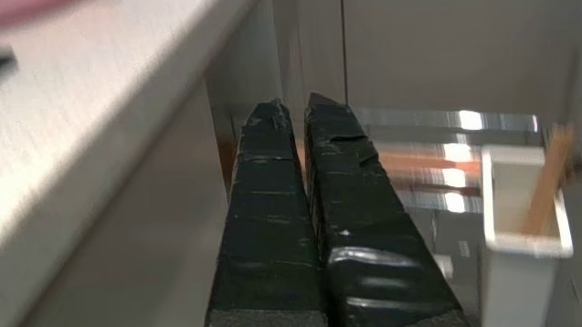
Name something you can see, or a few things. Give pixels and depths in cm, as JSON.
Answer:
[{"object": "wooden stick", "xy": [544, 180], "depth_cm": 62.4}]

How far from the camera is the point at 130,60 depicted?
36.0 centimetres

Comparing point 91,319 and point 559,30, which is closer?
point 91,319

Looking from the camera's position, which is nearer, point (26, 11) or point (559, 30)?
point (26, 11)

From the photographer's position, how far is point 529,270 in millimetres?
606

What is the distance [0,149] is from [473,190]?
53.8 centimetres

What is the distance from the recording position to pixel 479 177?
68.3 cm

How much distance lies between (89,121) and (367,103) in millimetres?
634

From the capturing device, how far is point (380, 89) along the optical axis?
879mm

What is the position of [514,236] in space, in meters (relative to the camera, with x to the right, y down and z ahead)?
(0.232, 0.075, 0.641)

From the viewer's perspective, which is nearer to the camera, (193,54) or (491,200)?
(193,54)

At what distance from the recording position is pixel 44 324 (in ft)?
0.98

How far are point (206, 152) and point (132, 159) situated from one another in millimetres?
183

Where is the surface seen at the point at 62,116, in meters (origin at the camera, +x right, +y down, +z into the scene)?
(-0.121, -0.025, 0.305)

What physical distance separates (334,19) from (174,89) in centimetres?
48.6

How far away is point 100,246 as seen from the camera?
345 millimetres

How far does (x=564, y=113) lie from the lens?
0.83 meters

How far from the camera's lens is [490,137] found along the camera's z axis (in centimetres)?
87.8
